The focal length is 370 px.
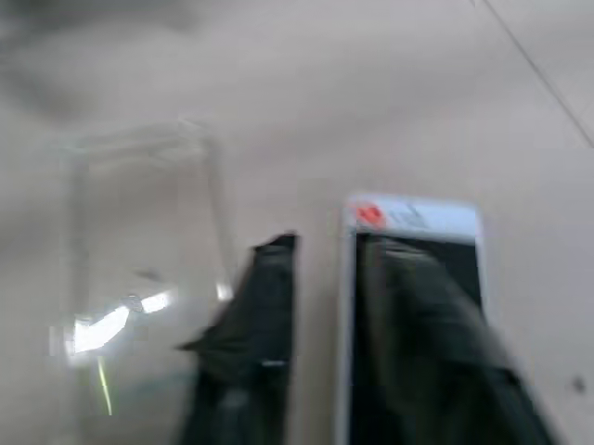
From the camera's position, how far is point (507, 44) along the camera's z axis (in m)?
0.196

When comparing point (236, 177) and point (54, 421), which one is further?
point (236, 177)

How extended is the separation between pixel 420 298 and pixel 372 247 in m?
0.029

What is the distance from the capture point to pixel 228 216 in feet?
0.483

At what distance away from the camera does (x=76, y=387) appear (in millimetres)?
120

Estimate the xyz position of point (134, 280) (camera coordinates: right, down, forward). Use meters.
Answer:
(-0.059, 0.022, 0.136)

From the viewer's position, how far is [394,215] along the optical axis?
12.5 cm

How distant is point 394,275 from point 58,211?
13.6 cm

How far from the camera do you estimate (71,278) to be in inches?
5.33

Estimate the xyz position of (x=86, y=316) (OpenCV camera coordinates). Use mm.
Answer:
(-74, 34, 130)

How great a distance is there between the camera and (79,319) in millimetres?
130

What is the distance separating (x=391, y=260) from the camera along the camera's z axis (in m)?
0.078

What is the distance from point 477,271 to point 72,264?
0.145 m

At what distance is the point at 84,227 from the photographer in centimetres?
14.4

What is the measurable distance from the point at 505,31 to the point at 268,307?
0.219 metres

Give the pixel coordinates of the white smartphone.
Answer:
[466,264]
